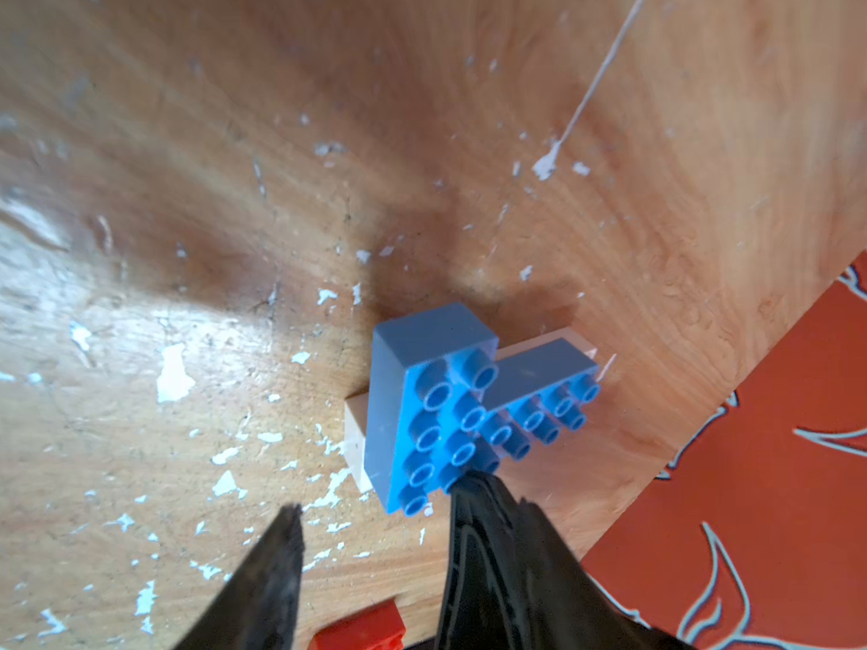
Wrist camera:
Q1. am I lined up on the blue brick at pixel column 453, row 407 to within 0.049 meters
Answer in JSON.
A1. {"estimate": true}

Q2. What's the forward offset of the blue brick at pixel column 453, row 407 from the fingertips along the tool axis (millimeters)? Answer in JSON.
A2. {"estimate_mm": 33}

